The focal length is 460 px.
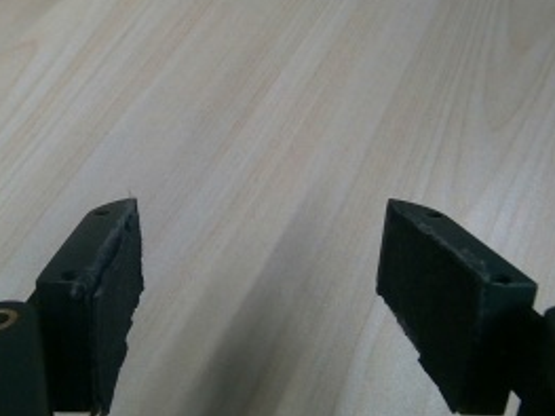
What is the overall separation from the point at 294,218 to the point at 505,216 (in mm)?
73

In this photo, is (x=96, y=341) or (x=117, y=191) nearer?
(x=96, y=341)

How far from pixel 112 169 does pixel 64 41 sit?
0.199ft

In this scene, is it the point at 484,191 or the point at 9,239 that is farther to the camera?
the point at 484,191

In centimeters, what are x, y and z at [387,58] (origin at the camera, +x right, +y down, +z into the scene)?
(4.3, -5.9, 18.7)

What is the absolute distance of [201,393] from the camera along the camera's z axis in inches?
5.04

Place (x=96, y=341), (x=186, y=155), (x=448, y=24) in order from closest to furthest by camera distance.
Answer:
(x=96, y=341) < (x=186, y=155) < (x=448, y=24)

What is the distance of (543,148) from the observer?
7.07 inches

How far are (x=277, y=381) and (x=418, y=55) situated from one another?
136mm

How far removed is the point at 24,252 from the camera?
0.442 feet

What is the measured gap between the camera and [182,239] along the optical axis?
0.145 metres

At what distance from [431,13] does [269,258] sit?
0.130m

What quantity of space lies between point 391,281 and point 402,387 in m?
0.053

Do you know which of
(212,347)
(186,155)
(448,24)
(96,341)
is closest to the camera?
(96,341)

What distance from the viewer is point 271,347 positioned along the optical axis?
13.6 cm

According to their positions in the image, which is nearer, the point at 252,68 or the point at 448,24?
the point at 252,68

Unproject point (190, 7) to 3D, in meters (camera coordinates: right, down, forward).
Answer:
(-0.035, -0.082, 0.183)

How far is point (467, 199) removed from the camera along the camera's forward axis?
0.166 m

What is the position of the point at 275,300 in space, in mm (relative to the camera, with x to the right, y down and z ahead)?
(-1, 28, 142)

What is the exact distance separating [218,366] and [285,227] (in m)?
0.049

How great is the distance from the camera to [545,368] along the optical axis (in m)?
0.069

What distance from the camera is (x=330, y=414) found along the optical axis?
0.131m

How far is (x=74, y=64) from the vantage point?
6.47 inches
